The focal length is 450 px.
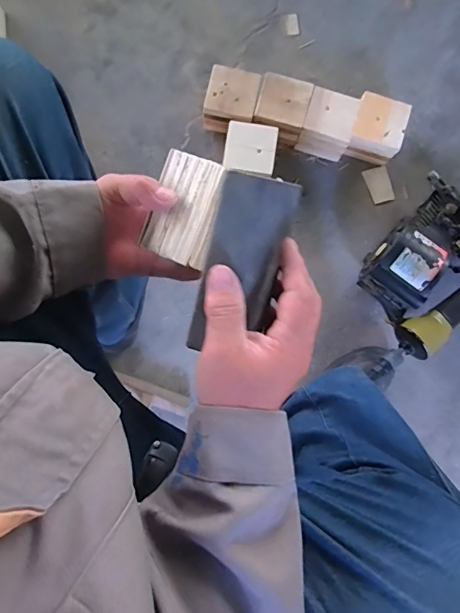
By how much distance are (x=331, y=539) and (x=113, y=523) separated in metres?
0.196

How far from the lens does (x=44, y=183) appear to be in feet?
1.195

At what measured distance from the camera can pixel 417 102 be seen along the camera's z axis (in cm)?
88.5

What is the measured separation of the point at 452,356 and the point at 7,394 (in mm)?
793

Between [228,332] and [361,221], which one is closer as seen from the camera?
[228,332]

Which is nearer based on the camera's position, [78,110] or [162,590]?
[162,590]

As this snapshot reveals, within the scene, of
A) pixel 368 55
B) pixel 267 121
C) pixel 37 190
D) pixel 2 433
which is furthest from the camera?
pixel 368 55

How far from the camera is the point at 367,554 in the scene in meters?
0.351

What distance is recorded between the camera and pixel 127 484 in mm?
251

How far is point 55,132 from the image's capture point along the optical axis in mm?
423

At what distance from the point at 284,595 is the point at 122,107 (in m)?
0.859

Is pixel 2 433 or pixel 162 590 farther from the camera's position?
pixel 162 590

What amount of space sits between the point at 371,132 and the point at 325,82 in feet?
0.568

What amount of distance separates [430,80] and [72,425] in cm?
97.5

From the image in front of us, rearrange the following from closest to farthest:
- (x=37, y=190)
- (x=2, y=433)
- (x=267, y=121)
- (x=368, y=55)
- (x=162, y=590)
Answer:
1. (x=2, y=433)
2. (x=162, y=590)
3. (x=37, y=190)
4. (x=267, y=121)
5. (x=368, y=55)

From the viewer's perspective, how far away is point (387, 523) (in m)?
0.370

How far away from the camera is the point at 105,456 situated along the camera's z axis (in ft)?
0.837

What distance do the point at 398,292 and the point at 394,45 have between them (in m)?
0.541

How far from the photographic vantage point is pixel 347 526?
370 mm

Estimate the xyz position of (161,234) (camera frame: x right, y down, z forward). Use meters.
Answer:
(-0.060, -0.063, 0.384)

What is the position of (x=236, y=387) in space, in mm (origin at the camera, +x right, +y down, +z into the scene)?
(4, 56, 313)

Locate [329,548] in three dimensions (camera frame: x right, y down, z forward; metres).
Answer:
(0.076, 0.184, 0.350)

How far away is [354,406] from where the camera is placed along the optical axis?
640mm
